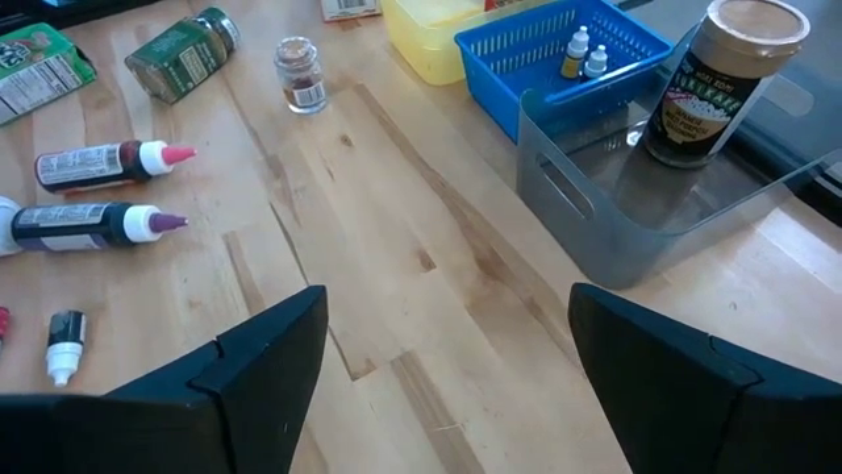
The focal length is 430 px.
Input: Before the grasp: does the jar located at (x=296, y=65) fit within a 70 millimetres grip aperture?
A: Yes
B: No
Output: A: Yes
Input: Estimate the true distance between the jar located at (x=296, y=65) and the white cap located at (x=597, y=59).
A: 261 millimetres
B: 545 millimetres
Output: A: 261 millimetres
Input: Need depth of the jar located at (x=296, y=65) from the camera.
A: 373 millimetres
B: 101 millimetres
C: 194 millimetres
D: 717 millimetres
Output: A: 373 millimetres
Input: I need the length of the jar located at (x=296, y=65).
A: 8 millimetres
B: 33 millimetres
C: 17 millimetres
D: 66 millimetres
Output: D: 66 millimetres
